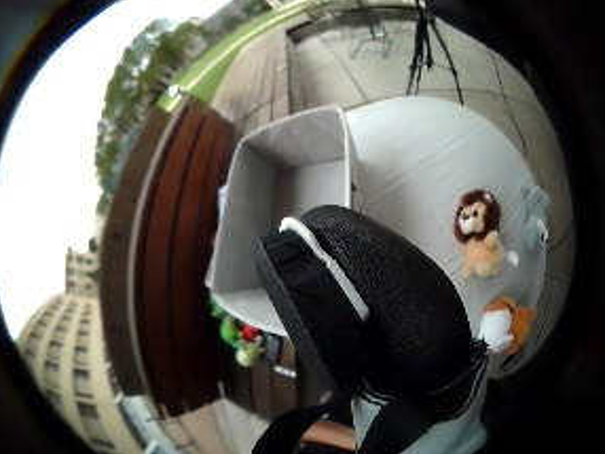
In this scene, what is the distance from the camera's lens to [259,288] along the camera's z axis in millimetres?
368

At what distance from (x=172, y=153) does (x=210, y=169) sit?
0.316 m

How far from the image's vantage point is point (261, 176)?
0.384m

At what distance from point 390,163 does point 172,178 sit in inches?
44.93

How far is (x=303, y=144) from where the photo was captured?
0.334m

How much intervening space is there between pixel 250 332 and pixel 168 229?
747 millimetres

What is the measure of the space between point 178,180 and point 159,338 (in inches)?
39.78

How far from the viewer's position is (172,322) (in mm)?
674

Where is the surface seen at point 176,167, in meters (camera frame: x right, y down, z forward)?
(-0.826, -0.392, 0.834)

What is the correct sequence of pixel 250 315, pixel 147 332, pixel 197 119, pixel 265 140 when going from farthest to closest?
pixel 197 119
pixel 147 332
pixel 265 140
pixel 250 315

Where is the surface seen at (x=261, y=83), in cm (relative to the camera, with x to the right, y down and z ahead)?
(-36.1, -156.0, 132.8)

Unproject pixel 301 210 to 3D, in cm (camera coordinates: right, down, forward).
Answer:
(-0.1, -3.8, 37.5)

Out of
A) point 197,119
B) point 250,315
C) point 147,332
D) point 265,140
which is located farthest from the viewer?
point 197,119

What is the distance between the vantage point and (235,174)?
327mm

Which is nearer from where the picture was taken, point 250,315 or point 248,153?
point 250,315

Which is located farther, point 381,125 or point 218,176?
point 218,176

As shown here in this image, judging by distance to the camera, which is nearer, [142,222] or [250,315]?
[250,315]

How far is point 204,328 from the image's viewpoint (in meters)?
0.826

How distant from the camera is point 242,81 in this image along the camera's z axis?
5.228 ft

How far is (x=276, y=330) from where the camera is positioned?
19.9cm

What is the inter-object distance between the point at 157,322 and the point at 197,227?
0.649 metres

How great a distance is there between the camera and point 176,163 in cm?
83.4

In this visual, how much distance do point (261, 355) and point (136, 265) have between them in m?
0.817
